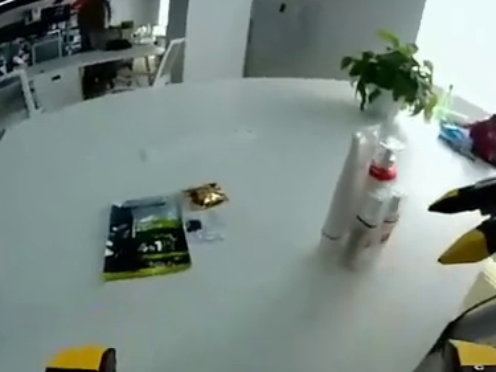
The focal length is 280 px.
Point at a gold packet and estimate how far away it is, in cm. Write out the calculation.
Pixel: (208, 195)
Opposite edges: (189, 201), (222, 192)
Apparent span = √((222 − 189)² + (201 − 192)²) = 34 px
True span ≈ 5.8 cm
Depth = focal length × true span ÷ apparent span = 280 × 5.8 ÷ 34 = 47.8 cm
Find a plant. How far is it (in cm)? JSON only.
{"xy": [396, 72], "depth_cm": 83.3}
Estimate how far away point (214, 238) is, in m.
0.383
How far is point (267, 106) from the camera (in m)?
0.876
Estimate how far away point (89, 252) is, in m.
0.323
